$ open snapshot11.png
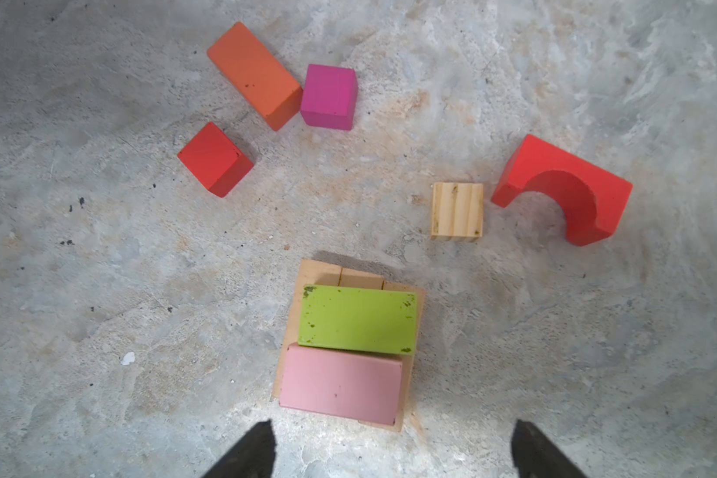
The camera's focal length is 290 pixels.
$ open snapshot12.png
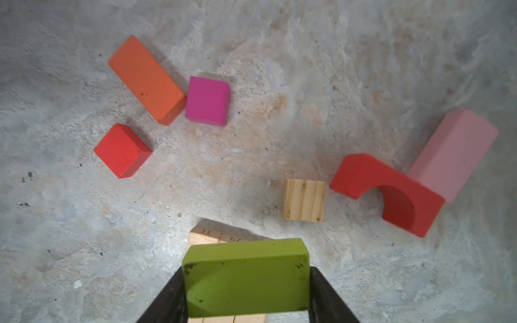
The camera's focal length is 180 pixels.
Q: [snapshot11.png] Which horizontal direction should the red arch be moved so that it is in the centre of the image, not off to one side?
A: left
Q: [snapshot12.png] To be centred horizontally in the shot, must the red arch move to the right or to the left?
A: left
